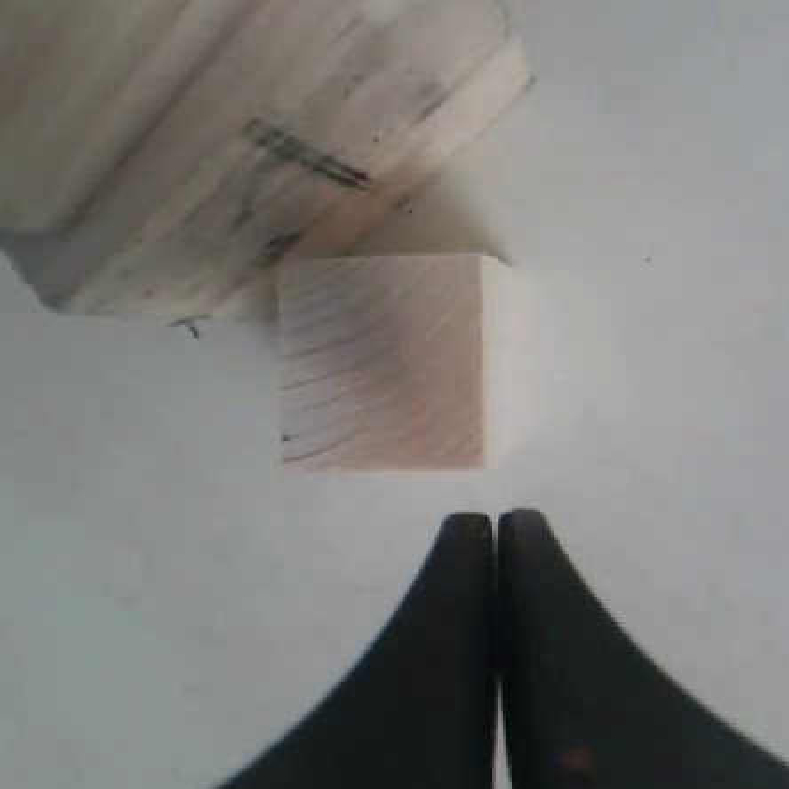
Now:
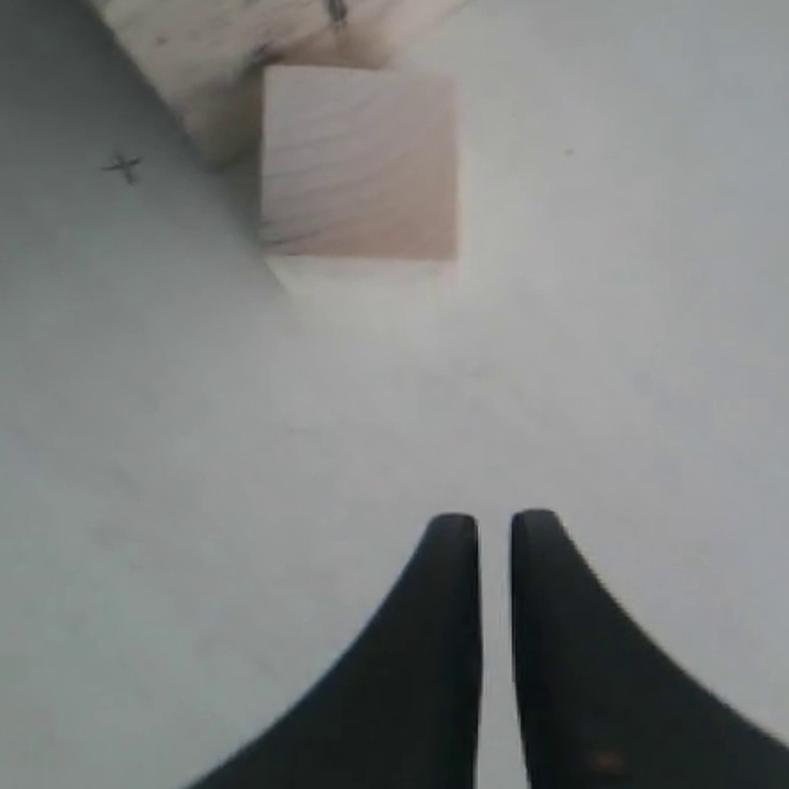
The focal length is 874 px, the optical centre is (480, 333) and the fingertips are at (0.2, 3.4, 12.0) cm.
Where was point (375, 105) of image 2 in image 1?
[389, 297]
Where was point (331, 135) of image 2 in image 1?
[343, 337]
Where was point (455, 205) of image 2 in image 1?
[478, 405]
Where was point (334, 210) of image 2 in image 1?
[352, 420]
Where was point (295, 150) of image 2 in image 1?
[308, 356]
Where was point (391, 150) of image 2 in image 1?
[407, 345]
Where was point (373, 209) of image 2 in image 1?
[391, 417]
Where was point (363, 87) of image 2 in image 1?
[375, 278]
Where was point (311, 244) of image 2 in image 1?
[332, 457]
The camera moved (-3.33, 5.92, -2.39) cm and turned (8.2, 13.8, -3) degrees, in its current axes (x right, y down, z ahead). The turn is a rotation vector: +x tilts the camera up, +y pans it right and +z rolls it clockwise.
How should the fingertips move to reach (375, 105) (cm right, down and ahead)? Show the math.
In image 1: (389, 297)
Lens distortion: small
Without the rotation = (389, 297) rotated by (-8.2, -13.8, 3) degrees = (164, 414)
Parallax in y = 414 - 105 = 309 px
Pixels from centre = 414 - 333 = 81 px
Depth = (focal length * move down - pixels from centre * move ahead) / parallax = (874 * 5.92 - 81 * (-2.39)) / 309 = (5174.08 - (-193.59)) / 309 = 5367.67 / 309 = 17.4 cm
Right of the camera = (x - centre x) * depth / focal length = (375 - 480) * 17.4 / 874 = -2.1 cm
Down from the camera = (y - centre y) * depth / focal length = (105 - 333) * 17.4 / 874 = -4.5 cm
From the fingertips = (right, down, depth) - fingertips = (-2.1, -4.5, 17.4) - (0.2, 3.4, 12.0) = (-2.3, -7.9, 5.4) cm
Is that point where the fingertips would close? no
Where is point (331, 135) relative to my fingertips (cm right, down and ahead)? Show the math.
In image 1: (343, 337)
Lens distortion: small
Without the rotation = (343, 337) rotated by (-8.2, -13.8, 3) degrees = (108, 455)
Parallax in y = 455 - 135 = 320 px
Pixels from centre = 455 - 333 = 122 px
Depth = (focal length * move down - pixels from centre * move ahead) / parallax = (874 * 5.92 - 122 * (-2.39)) / 320 = (5174.08 - (-291.58)) / 320 = 5465.66 / 320 = 17.1 cm
Right of the camera = (x - centre x) * depth / focal length = (331 - 480) * 17.1 / 874 = -2.9 cm
Down from the camera = (y - centre y) * depth / focal length = (135 - 333) * 17.1 / 874 = -3.9 cm
From the fingertips = (right, down, depth) - fingertips = (-2.9, -3.9, 17.1) - (0.2, 3.4, 12.0) = (-3.1, -7.3, 5.1) cm
Is that point where the fingertips would close? no
